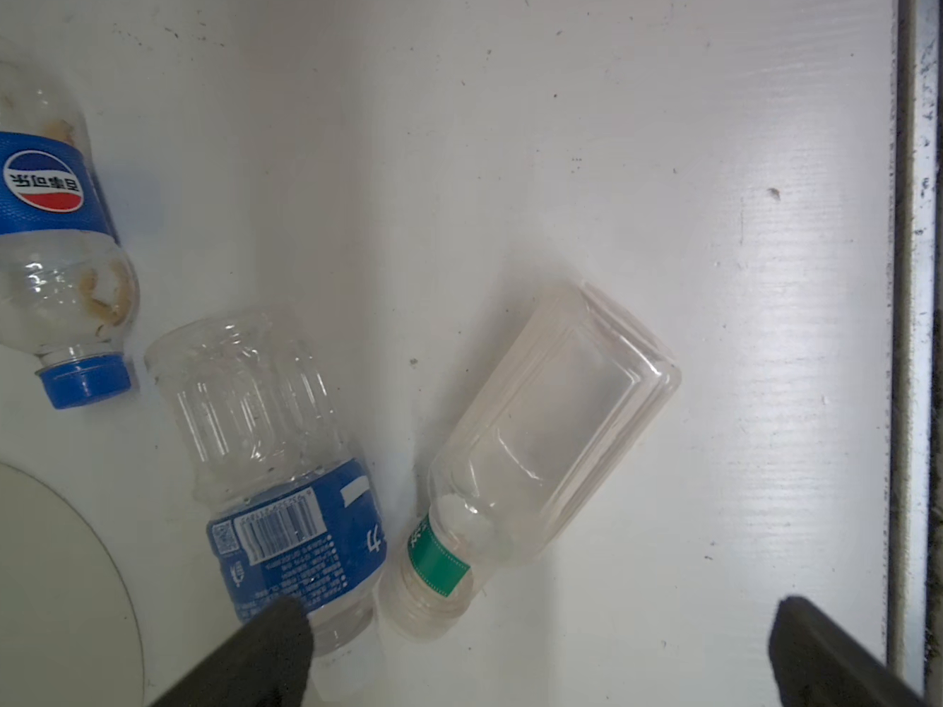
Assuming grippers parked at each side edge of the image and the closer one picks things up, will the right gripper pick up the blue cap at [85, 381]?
No.
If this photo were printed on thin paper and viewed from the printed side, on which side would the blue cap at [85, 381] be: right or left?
Left.
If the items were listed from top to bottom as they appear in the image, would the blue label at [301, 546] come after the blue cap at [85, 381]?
Yes.
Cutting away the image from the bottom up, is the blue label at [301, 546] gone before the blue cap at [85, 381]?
Yes.
